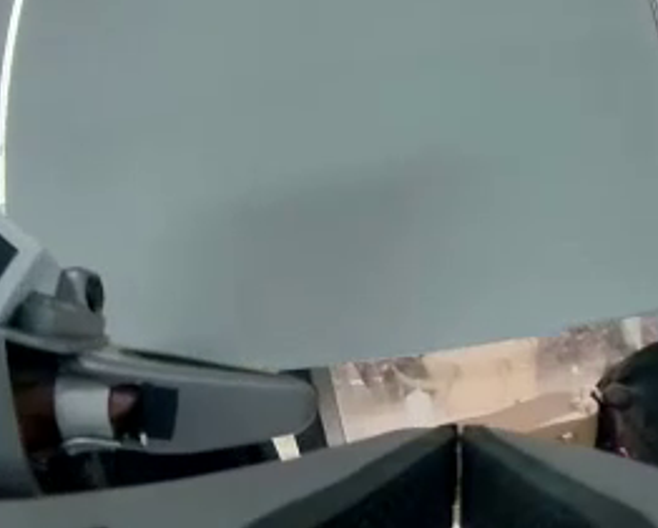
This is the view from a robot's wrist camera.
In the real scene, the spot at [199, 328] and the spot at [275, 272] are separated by 22 centimetres, point to point.
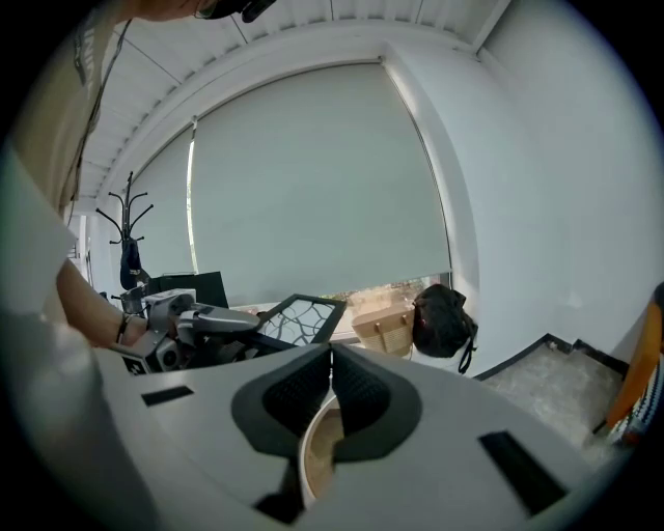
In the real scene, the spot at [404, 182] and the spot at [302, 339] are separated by 93 centimetres, point to point.
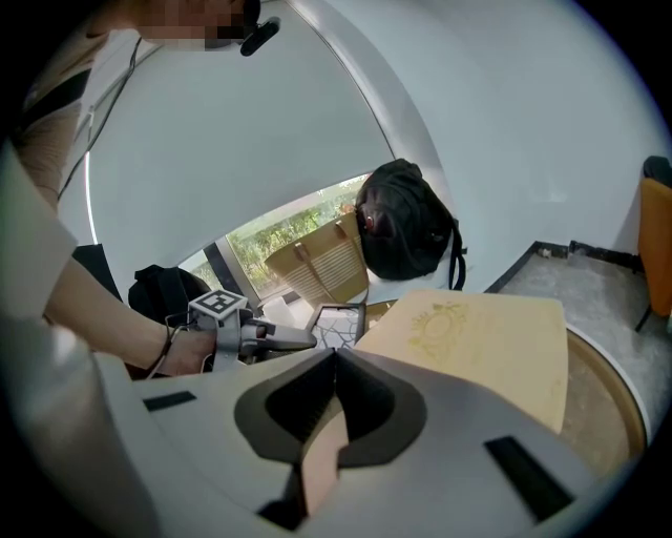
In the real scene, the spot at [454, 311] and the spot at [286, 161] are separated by 67 centimetres, point to point.
